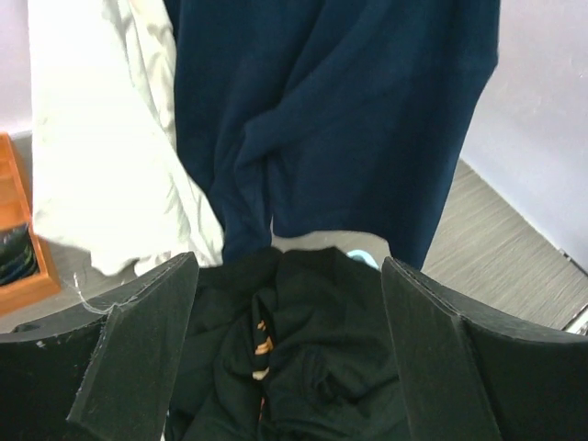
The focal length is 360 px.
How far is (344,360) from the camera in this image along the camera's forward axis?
11.14 inches

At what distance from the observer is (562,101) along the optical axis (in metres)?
0.610

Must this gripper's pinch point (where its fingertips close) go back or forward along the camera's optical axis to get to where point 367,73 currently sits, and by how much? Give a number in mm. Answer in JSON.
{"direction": "forward", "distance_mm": 84}

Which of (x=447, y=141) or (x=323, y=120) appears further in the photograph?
(x=323, y=120)

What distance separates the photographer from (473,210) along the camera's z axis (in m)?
0.663

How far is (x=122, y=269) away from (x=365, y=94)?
15.65 inches

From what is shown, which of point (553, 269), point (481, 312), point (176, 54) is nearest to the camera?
point (481, 312)

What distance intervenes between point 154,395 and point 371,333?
0.706 ft

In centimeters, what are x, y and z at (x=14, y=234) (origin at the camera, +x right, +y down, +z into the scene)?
(-31.8, 1.4, 40.4)

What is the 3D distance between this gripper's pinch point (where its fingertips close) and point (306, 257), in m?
0.222

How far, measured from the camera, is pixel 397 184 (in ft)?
0.956

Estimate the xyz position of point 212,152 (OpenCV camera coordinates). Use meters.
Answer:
(-0.089, -0.075, 0.393)

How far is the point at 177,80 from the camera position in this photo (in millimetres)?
371

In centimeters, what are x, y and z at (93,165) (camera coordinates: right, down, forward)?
(-16.3, -4.6, 29.0)

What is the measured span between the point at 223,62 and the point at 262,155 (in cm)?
9.3

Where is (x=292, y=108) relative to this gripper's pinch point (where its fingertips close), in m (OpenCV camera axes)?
(0.001, -0.100, 0.116)

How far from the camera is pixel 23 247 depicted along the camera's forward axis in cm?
41.4

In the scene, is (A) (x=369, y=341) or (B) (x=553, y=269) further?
(B) (x=553, y=269)

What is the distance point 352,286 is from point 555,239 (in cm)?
57.2

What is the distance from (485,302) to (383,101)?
17.34 inches

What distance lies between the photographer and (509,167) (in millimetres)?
723

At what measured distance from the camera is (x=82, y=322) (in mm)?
77

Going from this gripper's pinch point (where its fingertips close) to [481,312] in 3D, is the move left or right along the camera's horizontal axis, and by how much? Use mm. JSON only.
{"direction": "right", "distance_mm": 48}

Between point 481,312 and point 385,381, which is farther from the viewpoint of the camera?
point 385,381

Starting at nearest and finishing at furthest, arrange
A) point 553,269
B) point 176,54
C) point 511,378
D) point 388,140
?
point 511,378
point 388,140
point 176,54
point 553,269

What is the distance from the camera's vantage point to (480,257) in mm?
604

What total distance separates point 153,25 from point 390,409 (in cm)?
43.6
